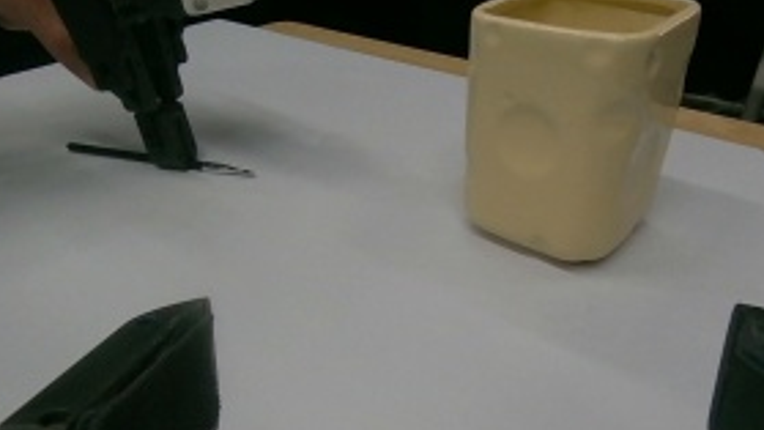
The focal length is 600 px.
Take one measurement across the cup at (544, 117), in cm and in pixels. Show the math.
True size ~ 9.8 cm
Edge pixels: (466, 106), (670, 135)
Size in pixels = sqrt((670 - 466)**2 + (135 - 106)**2) = 206 px
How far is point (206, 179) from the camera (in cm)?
38.2
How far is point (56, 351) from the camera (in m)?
0.261
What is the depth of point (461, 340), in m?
0.258
